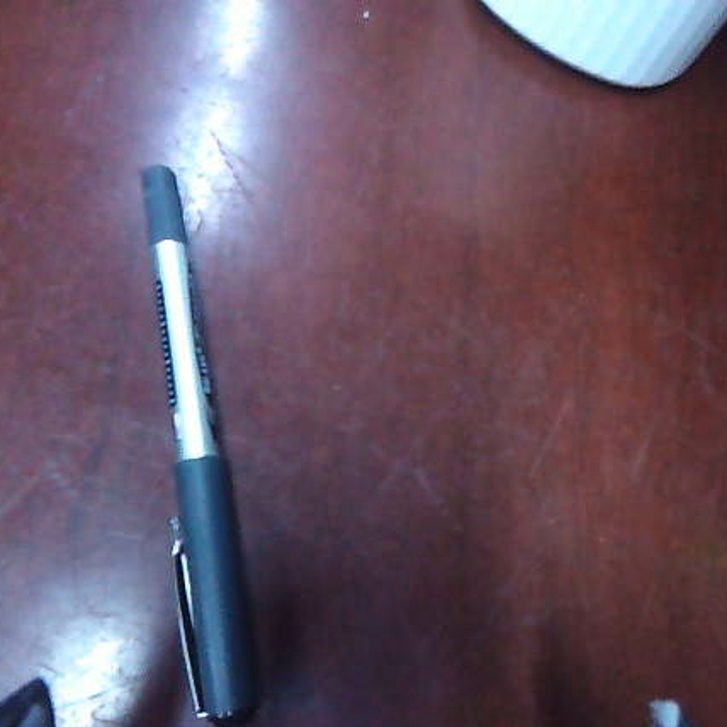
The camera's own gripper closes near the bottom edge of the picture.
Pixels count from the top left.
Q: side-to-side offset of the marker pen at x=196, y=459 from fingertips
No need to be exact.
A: 4 centimetres left.
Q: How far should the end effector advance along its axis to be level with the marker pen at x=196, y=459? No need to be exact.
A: Approximately 9 centimetres.
